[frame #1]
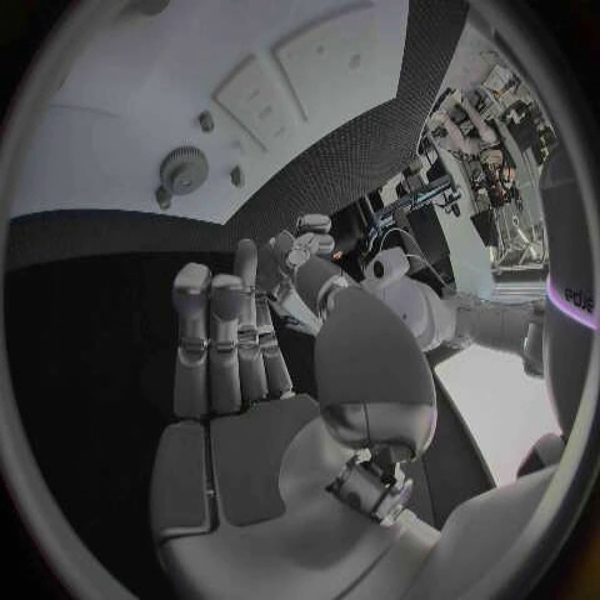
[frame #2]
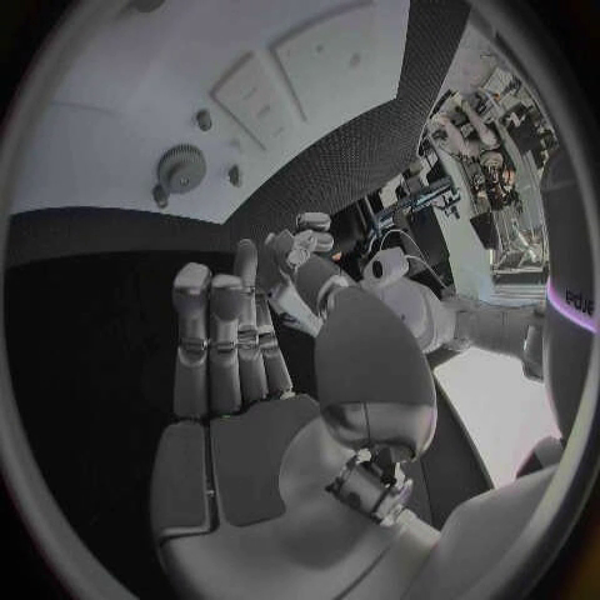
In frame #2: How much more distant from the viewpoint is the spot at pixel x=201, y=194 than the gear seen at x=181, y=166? 7.6cm
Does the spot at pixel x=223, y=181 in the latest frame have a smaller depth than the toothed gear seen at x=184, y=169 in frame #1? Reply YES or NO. NO
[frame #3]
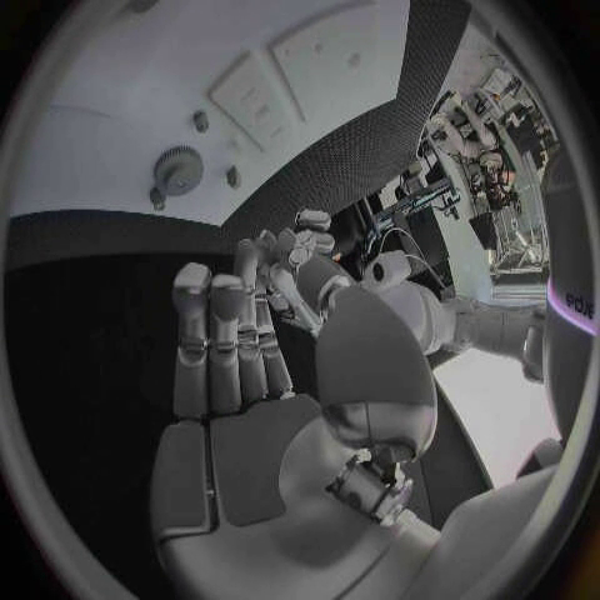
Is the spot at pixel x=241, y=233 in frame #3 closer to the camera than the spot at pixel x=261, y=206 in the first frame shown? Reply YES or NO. NO
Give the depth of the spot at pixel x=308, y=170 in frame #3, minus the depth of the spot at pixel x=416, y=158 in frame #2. -7.9cm
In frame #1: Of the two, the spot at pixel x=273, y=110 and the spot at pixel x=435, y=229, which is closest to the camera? the spot at pixel x=273, y=110
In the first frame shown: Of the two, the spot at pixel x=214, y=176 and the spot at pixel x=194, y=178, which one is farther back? the spot at pixel x=214, y=176
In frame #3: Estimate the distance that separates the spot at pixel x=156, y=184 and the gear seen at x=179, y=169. 3.2cm
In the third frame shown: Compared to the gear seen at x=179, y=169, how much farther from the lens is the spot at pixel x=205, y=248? 23.4cm
